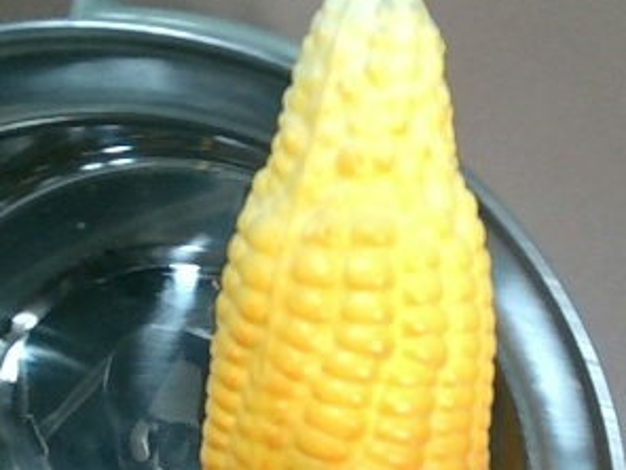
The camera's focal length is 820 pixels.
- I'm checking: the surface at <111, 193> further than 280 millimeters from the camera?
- No.
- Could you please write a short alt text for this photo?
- A yellow ear of corn in front of a shiny metal pot on a brownish surface.
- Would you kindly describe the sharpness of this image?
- The image is somewhat soft and blurry, with little fine detail.
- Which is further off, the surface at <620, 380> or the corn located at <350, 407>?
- The surface at <620, 380>.
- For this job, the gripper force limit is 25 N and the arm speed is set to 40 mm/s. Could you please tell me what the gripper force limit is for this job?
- The gripper force limit is 25 N.
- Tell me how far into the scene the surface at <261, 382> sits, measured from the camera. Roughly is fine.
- 111 millimeters.
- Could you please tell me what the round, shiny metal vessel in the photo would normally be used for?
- Holding or cooking food
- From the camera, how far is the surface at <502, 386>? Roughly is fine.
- 193 millimeters.
